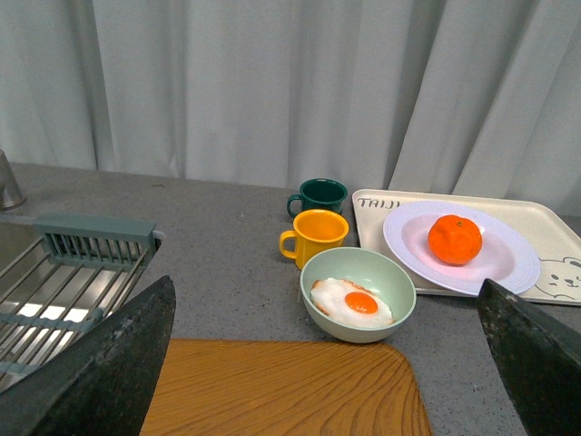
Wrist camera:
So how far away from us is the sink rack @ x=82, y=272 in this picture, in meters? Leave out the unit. 0.59
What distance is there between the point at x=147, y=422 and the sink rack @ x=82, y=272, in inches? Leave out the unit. 14
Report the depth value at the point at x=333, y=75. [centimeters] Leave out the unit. 60
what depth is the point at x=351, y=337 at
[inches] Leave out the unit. 16
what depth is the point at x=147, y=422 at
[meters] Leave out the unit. 0.32
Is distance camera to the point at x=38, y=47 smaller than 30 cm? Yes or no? no
